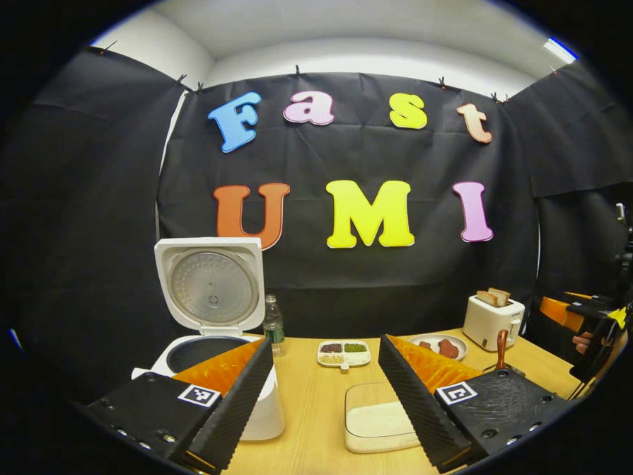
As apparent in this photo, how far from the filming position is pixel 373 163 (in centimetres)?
84.5

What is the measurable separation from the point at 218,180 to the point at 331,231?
537 mm

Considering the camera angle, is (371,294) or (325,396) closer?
(325,396)

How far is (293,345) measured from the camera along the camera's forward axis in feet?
2.24

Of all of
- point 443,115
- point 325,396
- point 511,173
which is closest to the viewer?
point 325,396

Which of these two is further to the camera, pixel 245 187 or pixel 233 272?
pixel 245 187

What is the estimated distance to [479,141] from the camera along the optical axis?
75.7 centimetres

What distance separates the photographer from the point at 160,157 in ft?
2.55

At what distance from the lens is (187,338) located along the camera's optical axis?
1.327 ft

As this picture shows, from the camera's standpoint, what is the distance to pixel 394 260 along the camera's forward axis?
83.1 centimetres

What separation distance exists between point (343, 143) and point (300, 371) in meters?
0.93

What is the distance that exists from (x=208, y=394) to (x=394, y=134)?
3.354 feet

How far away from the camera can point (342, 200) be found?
854mm

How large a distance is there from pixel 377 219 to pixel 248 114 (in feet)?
2.58

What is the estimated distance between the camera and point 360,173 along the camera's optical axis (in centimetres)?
85.0

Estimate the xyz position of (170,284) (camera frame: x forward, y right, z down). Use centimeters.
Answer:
(39.4, -30.8, 10.9)

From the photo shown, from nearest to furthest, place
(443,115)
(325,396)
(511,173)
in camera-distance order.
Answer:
(325,396) → (511,173) → (443,115)

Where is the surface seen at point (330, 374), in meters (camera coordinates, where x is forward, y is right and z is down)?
(0.495, 0.030, 0.408)

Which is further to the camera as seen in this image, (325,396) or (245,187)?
(245,187)

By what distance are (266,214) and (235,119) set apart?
540 mm

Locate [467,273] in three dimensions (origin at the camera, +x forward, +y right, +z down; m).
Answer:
(0.785, 0.633, 0.170)

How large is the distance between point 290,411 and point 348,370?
22.3 centimetres

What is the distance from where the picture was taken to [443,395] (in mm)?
56
